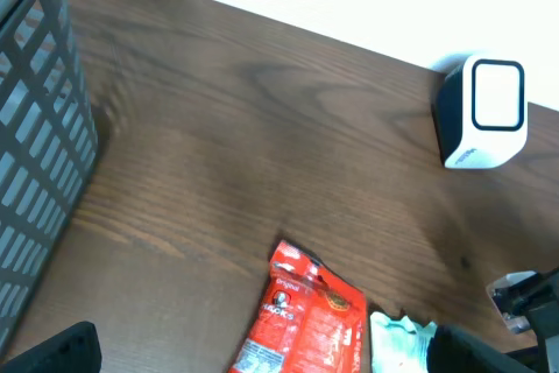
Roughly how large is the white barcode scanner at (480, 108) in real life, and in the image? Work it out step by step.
Actual span ≈ 13.9 cm
Edge pixels: (480, 55), (480, 168)
Span in the image = 168 - 55 = 113 px
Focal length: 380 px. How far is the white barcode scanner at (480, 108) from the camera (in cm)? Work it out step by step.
Distance from the camera = focal length · actual span / span in the image = 380 · 13.9 / 113 = 46.7 cm
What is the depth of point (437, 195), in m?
0.486
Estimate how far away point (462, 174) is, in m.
0.501
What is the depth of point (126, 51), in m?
0.477
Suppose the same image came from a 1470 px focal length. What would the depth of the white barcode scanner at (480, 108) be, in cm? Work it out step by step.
Distance from the camera = focal length · actual span / span in the image = 1470 · 13.9 / 113 = 180.8 cm
